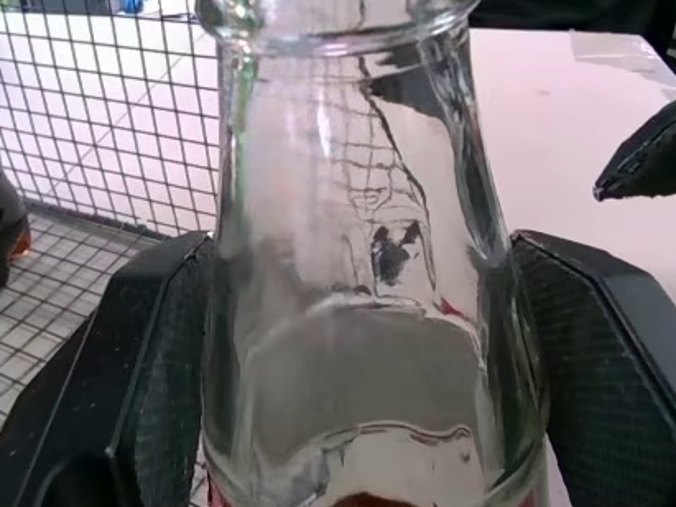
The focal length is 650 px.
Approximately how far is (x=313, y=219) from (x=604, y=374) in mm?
36

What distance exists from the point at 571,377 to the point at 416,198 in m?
0.028

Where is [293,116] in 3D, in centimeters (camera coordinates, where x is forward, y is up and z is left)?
(7.6, 1.6, 0.5)

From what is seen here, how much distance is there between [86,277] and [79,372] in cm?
24.4

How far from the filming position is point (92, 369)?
65 millimetres

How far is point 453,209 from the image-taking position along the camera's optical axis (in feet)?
0.261

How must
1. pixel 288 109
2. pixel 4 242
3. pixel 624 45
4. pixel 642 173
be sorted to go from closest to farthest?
pixel 288 109 → pixel 642 173 → pixel 4 242 → pixel 624 45

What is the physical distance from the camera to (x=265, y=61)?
0.244 feet

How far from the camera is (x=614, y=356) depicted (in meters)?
0.070

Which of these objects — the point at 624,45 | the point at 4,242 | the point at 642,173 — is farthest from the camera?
the point at 624,45

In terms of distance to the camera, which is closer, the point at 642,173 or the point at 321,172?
the point at 321,172

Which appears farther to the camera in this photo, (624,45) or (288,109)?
(624,45)

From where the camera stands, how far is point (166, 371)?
0.071m

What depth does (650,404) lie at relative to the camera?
0.064m

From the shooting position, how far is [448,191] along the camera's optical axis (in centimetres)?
7.9

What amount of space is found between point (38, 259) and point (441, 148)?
270 mm

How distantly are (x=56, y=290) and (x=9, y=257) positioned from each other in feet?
0.081

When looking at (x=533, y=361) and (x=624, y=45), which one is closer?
(x=533, y=361)

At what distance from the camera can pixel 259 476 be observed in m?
0.080

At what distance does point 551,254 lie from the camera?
0.282ft

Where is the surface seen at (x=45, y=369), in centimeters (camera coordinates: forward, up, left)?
(6.6, -1.2, 3.0)

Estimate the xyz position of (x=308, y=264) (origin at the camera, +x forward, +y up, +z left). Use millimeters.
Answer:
(79, -1, 4)

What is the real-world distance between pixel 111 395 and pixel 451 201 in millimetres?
44
